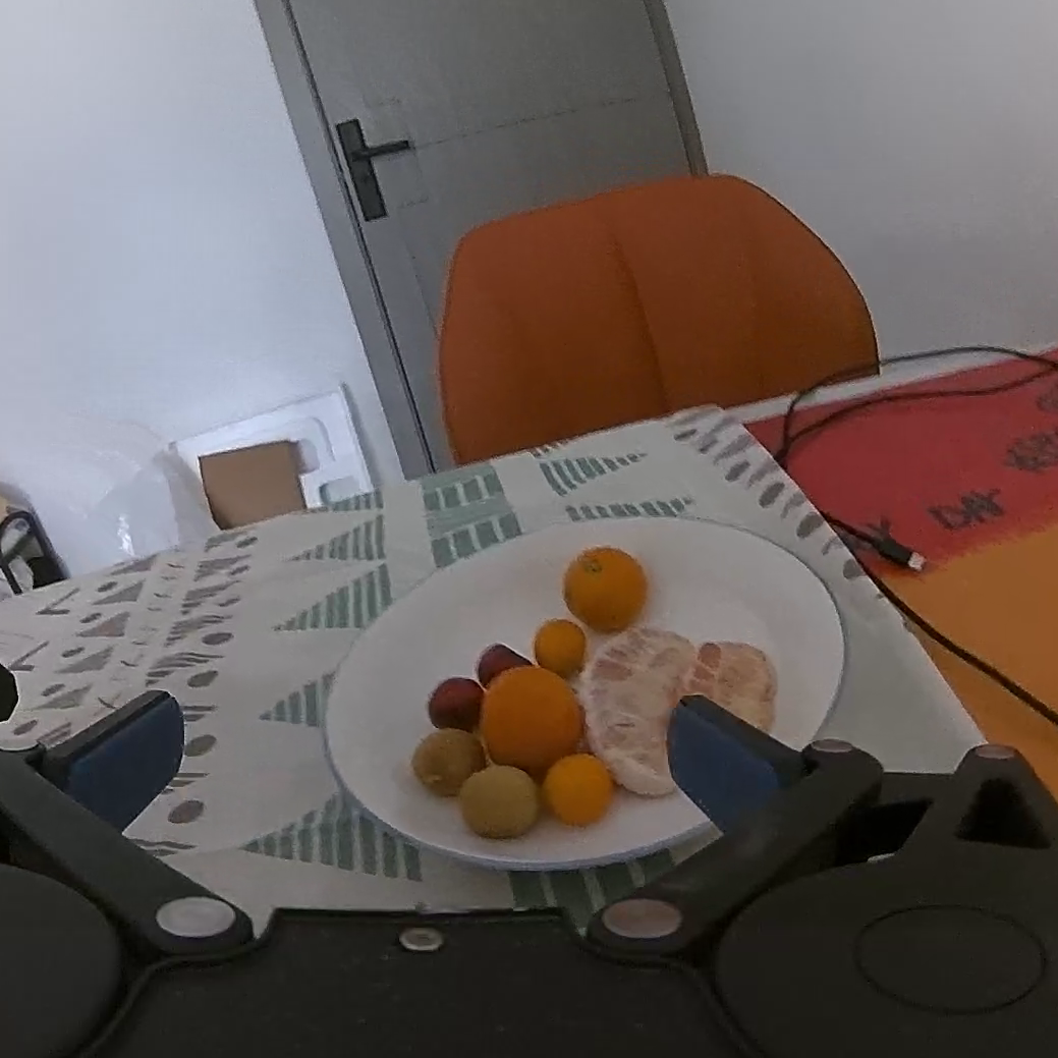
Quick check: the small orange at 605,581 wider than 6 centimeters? no
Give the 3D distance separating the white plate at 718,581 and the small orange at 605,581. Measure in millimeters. approx 51 millimeters
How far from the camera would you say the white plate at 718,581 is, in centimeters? I'd say 31.7 centimeters.
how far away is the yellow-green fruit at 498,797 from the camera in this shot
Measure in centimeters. Close to 24.4 centimeters.
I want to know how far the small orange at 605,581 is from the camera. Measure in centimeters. It's about 32.9 centimeters away.
